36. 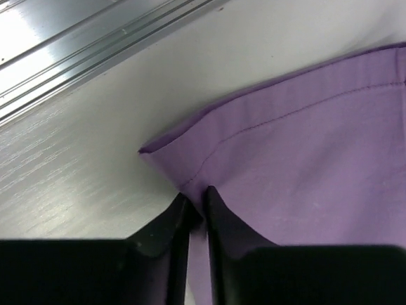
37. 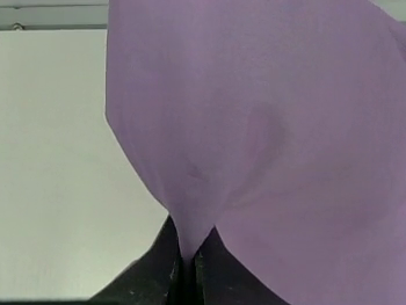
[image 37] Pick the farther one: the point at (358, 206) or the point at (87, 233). the point at (87, 233)
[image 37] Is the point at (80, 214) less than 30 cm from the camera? no
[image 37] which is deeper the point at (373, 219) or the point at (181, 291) the point at (373, 219)
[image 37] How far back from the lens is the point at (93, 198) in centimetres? 44.4 cm
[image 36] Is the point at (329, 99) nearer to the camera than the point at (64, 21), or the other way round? the point at (64, 21)
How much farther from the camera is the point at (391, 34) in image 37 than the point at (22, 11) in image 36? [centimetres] 28.9 cm
